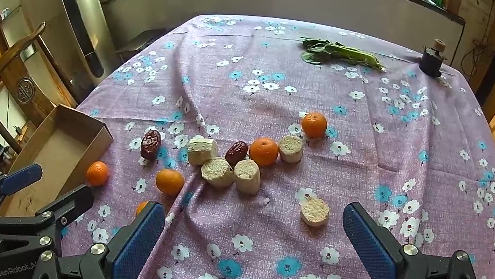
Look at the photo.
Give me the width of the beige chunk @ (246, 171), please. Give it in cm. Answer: 2.6 cm
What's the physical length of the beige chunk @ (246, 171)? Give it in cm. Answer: About 3.7 cm, I think.
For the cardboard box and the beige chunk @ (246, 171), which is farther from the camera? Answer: It's the cardboard box.
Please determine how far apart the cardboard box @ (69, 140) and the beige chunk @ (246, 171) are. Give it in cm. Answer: It comes to 35.7 cm.
